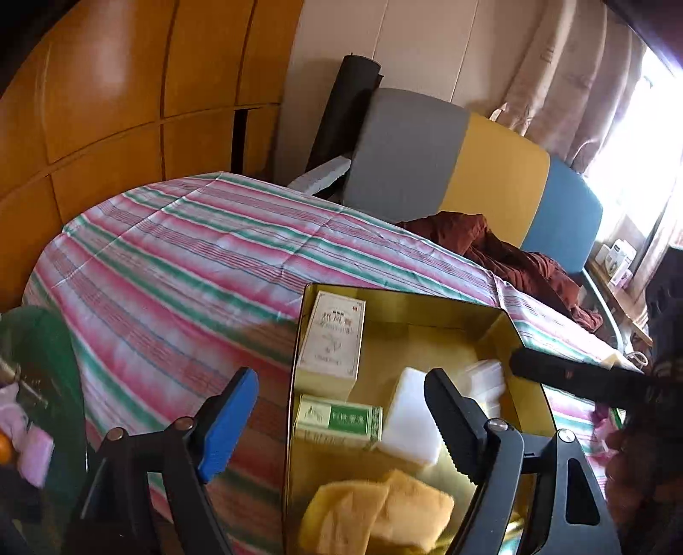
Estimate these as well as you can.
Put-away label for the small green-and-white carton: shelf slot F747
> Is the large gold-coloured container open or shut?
Open
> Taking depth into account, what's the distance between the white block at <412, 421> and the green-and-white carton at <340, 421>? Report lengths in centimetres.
Approx. 7 cm
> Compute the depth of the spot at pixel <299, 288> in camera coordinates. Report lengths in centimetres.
Approx. 34 cm
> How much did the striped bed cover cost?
The photo can't show what the striped cover cost.
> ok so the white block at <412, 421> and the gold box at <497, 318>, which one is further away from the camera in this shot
The gold box
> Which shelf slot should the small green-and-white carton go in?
Shelf slot F747
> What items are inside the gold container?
Two small cartons, a white object, a clear plastic-like item and yellow-orange cloth
